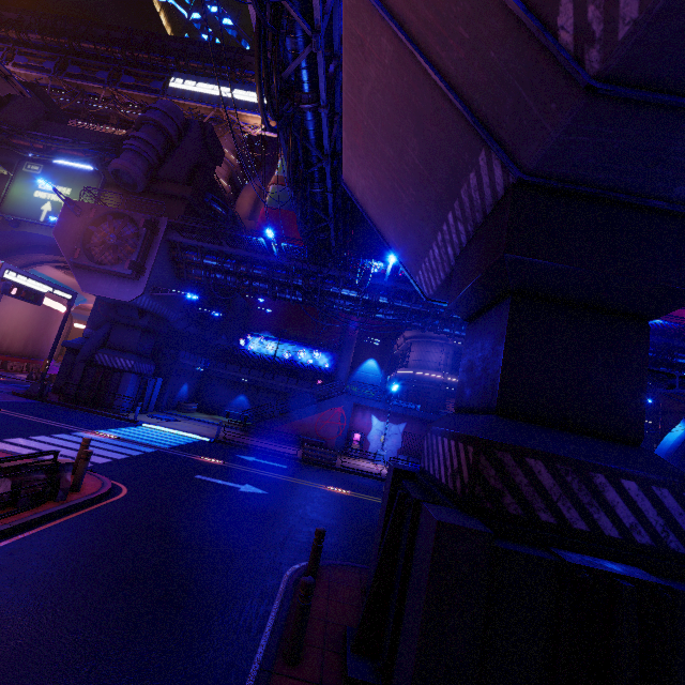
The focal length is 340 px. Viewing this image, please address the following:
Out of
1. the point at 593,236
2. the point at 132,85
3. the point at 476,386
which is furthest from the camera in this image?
the point at 132,85

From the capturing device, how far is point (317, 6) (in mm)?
9383

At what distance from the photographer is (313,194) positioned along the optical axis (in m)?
18.2

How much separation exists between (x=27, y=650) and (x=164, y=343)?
28885 mm

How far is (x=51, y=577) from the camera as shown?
5812mm

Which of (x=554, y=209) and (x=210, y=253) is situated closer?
(x=554, y=209)

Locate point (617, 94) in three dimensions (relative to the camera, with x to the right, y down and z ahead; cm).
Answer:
(283, -255, 353)

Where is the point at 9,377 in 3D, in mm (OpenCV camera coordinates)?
(-28929, 3018, 29719)

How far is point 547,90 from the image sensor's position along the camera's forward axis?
156 inches

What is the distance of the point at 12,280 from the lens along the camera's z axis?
1942 cm

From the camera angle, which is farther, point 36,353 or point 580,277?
point 36,353

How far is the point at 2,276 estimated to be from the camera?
1886 centimetres

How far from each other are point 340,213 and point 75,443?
19.2 m

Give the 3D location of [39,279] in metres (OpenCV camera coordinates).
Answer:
(-18.54, -3.82, 20.92)

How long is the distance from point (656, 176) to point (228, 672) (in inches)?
345

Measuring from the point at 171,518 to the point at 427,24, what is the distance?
11.7 meters

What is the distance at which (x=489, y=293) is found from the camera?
19.2 ft

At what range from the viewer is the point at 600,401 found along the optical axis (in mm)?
5016

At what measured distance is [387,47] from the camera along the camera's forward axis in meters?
5.93

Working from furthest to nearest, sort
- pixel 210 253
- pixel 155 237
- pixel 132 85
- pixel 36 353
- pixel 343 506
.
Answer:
pixel 132 85, pixel 36 353, pixel 210 253, pixel 155 237, pixel 343 506

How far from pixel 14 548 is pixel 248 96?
5604cm

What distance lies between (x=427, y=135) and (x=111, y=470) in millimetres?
13783
